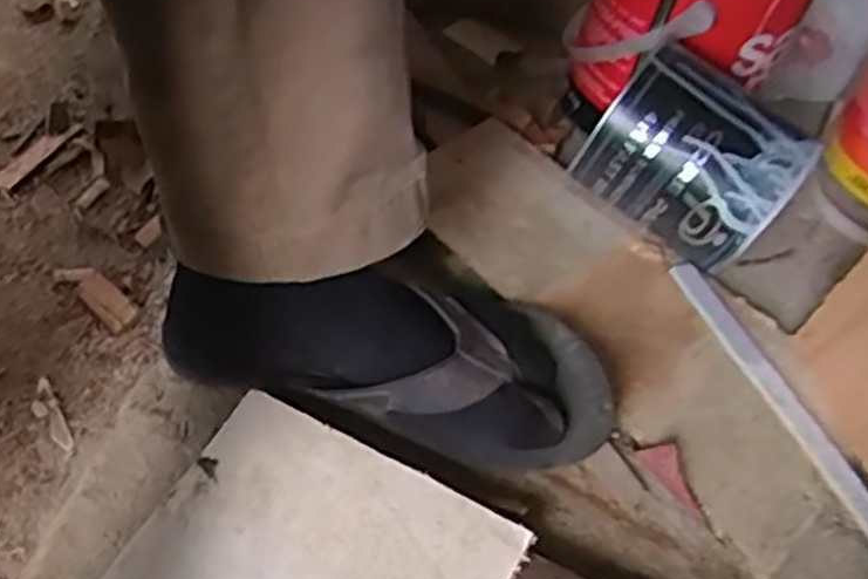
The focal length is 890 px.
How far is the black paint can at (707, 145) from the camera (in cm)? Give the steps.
Edges: (612, 101), (773, 221)
Real size ≈ 13.4 cm
Size in pixels = sqrt((773 - 612)^2 + (221 - 101)^2) = 201 px
Depth = focal length * real size / size in pixels = 890 * 13.4 / 201 = 59.3 cm
